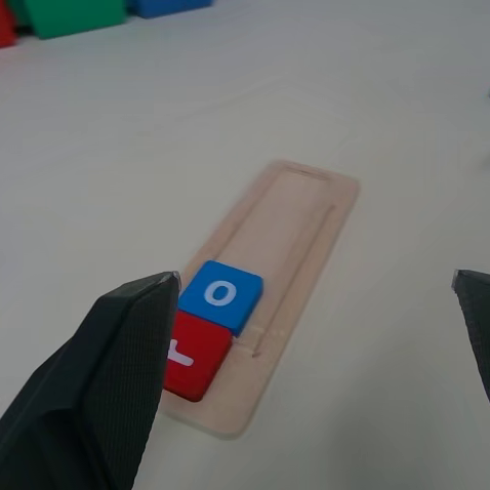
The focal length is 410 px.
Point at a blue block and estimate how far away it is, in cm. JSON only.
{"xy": [221, 294], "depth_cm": 17.6}
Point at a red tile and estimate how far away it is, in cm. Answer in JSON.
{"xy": [201, 342], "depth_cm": 16.0}
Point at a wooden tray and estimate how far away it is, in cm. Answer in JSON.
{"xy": [279, 235], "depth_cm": 21.3}
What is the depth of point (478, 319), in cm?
9.3
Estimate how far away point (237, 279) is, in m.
0.182
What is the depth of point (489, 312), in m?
0.088
